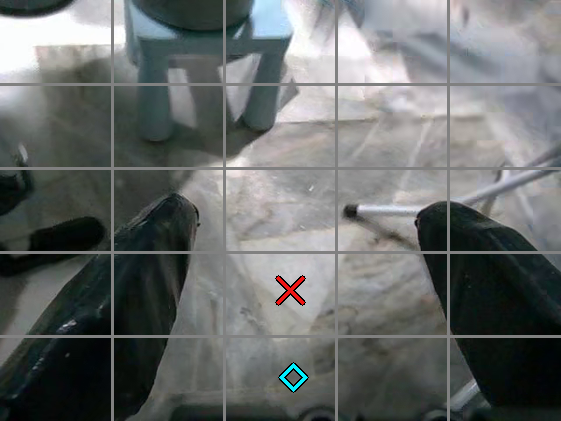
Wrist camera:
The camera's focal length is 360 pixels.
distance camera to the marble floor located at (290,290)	79cm
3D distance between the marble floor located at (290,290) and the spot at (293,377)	17cm
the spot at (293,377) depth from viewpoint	72cm
